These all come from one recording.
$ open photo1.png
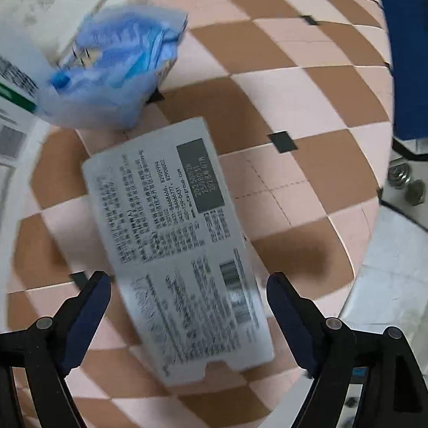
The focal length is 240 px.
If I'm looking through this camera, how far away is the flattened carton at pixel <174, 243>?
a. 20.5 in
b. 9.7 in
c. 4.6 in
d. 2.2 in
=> c. 4.6 in
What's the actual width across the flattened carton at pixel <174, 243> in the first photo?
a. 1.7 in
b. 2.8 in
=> b. 2.8 in
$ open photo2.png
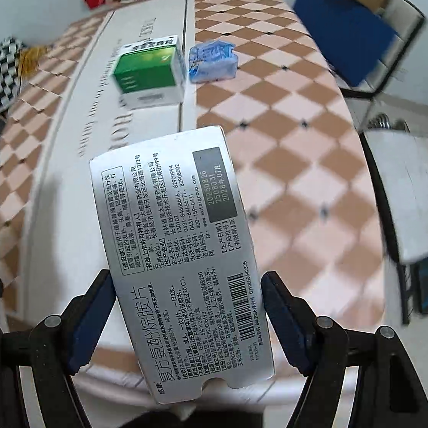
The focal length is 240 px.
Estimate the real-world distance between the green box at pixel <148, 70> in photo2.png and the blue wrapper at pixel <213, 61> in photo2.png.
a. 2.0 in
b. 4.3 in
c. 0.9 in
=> b. 4.3 in
